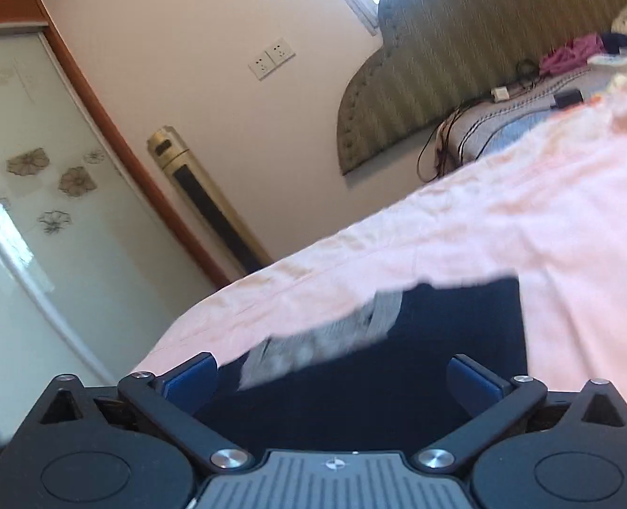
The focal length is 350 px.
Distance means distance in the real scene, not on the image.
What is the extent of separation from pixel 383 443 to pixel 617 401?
15.6cm

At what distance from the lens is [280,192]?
136.2 centimetres

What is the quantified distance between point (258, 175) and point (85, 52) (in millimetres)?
1136

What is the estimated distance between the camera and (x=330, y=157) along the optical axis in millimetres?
1277

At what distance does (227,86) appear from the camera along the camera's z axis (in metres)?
1.24

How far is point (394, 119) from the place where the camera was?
45.34 inches

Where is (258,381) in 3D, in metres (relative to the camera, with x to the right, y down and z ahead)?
(-0.060, 0.134, 0.355)

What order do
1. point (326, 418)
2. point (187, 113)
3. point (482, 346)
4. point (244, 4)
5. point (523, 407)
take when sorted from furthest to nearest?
point (187, 113) → point (244, 4) → point (326, 418) → point (482, 346) → point (523, 407)

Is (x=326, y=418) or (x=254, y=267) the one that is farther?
(x=254, y=267)

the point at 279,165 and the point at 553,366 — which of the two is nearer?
the point at 553,366

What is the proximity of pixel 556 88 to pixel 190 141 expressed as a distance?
1305mm

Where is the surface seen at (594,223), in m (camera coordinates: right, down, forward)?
(0.226, -0.029, 0.217)

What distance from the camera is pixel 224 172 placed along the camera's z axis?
1364 millimetres

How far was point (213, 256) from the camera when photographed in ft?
5.12

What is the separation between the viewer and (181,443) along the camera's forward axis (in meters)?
0.06

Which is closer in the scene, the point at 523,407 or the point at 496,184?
the point at 523,407

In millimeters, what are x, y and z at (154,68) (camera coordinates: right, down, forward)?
(-689, -803, 1239)

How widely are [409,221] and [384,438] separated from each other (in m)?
0.34

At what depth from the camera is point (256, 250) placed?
1285mm

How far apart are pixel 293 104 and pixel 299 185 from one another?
31.2cm

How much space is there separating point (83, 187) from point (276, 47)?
0.92m

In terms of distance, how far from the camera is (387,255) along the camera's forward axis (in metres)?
0.43

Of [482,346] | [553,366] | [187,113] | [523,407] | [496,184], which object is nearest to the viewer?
[523,407]
